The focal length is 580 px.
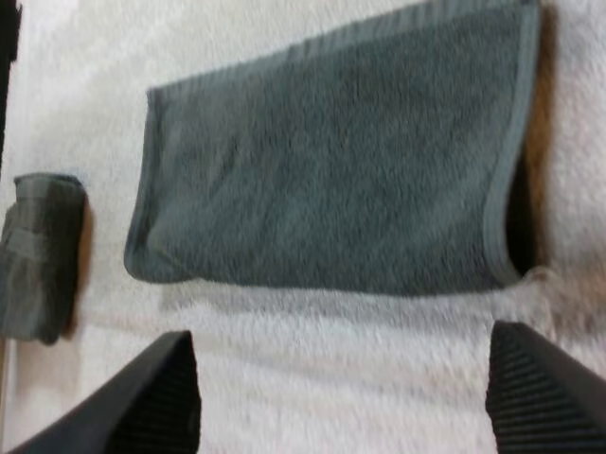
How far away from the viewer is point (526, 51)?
0.244 metres

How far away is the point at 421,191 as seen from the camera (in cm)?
26.1

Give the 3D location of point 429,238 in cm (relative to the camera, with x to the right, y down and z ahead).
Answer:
(5.2, 0.1, 25.0)

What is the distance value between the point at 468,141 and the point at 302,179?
0.315 ft

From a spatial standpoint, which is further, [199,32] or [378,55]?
[199,32]

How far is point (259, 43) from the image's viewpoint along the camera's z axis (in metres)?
0.378

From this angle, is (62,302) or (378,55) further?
(62,302)

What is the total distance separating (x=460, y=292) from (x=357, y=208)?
0.066 meters

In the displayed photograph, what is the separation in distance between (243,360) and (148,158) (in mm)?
171

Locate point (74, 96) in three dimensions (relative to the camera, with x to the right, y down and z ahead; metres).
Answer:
(-0.229, -0.136, 0.564)

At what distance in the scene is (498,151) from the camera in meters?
0.241

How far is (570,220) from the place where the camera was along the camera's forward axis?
0.749 ft

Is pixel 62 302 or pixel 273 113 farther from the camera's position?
pixel 62 302

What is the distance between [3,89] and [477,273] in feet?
2.168

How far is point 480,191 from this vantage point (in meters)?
0.240

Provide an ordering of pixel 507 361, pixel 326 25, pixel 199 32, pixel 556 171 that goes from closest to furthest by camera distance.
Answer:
pixel 507 361
pixel 556 171
pixel 326 25
pixel 199 32

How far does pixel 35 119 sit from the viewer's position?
2.041 feet

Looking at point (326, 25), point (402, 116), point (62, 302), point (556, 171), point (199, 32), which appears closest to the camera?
point (556, 171)

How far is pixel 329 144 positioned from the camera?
307 millimetres

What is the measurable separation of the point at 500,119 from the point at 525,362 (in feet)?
0.558

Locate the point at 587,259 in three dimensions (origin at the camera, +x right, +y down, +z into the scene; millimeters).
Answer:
(106, 9, 222)

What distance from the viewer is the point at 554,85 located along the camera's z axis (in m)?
0.240

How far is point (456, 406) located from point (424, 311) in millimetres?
43
